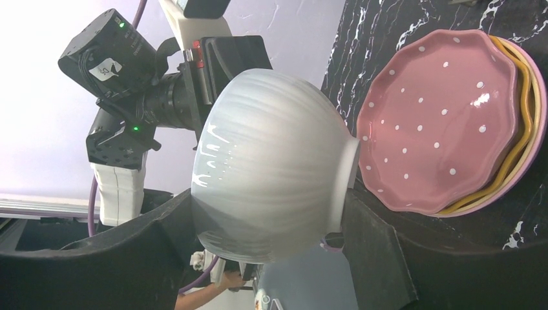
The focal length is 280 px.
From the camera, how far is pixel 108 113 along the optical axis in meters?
0.294

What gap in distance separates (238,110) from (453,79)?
0.843ft

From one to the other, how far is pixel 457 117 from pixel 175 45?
27.7 cm

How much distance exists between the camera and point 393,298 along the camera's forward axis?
82 millimetres

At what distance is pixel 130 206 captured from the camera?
41.2 centimetres

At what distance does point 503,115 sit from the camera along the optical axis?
0.766 ft

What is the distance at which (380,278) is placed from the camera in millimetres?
92

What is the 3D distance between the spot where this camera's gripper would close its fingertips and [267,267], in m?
0.794

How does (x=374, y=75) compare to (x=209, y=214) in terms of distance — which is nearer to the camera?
(x=209, y=214)

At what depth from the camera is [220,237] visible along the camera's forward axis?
131 mm

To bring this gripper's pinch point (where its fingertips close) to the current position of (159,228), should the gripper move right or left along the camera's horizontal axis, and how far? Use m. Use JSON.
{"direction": "left", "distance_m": 0.030}

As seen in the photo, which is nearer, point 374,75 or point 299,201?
point 299,201

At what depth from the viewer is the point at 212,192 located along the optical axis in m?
0.125

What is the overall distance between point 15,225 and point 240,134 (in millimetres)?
1013

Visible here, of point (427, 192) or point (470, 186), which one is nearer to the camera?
point (470, 186)

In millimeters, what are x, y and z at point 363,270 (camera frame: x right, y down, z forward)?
(35, 44, 109)

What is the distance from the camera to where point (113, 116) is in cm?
29.3

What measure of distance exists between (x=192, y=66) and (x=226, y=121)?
0.358ft

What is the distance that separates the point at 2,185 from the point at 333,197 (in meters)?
0.858

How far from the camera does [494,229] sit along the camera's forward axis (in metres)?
0.269

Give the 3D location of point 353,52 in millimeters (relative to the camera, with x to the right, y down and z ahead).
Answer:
(160, -215, 569)

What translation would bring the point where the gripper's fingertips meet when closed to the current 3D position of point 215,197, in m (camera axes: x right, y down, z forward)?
(-0.018, 0.000, -0.025)

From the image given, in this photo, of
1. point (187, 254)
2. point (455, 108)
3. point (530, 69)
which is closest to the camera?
point (187, 254)

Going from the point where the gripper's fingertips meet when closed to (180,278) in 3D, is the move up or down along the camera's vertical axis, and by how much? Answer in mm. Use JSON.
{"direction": "down", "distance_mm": 31}

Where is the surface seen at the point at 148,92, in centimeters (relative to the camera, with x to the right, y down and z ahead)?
(-12.4, -6.5, 27.6)

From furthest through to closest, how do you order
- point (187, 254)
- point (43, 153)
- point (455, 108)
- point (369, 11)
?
point (43, 153), point (369, 11), point (455, 108), point (187, 254)

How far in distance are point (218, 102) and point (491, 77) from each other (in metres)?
0.252
